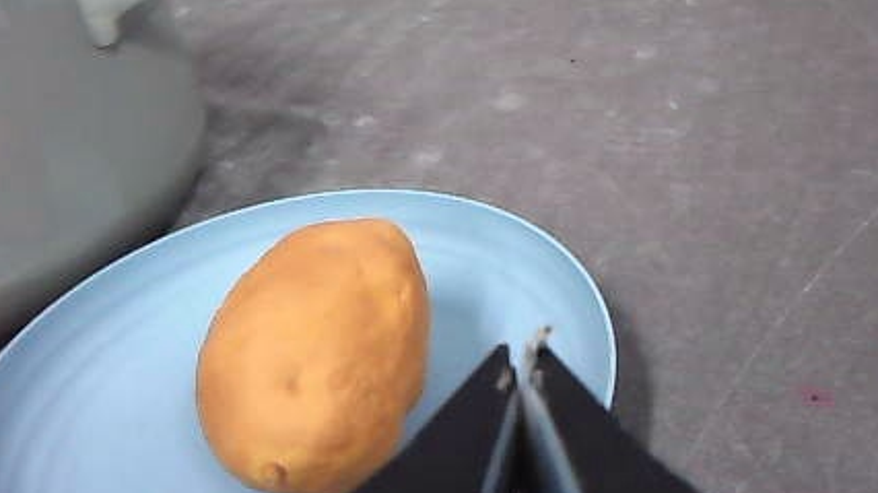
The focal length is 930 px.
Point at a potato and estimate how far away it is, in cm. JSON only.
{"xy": [314, 353], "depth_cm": 24.7}
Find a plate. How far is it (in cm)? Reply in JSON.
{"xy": [93, 397], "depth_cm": 30.8}
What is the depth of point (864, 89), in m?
0.458
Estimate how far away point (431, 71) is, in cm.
52.8
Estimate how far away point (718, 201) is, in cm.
38.7
